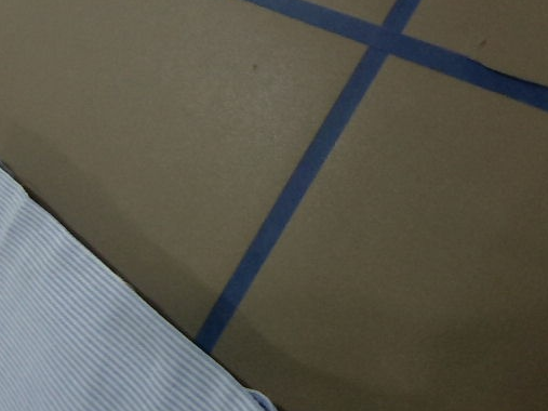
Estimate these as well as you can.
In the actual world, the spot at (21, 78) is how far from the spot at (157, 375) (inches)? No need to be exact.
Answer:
It comes to 8in.
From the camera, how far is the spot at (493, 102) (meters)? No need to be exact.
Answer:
It's roughly 0.19m from the lens.
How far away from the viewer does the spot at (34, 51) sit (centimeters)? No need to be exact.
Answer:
Approximately 31cm.
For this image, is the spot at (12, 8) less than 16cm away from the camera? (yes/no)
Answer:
no
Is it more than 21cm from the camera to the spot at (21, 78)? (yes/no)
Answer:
yes
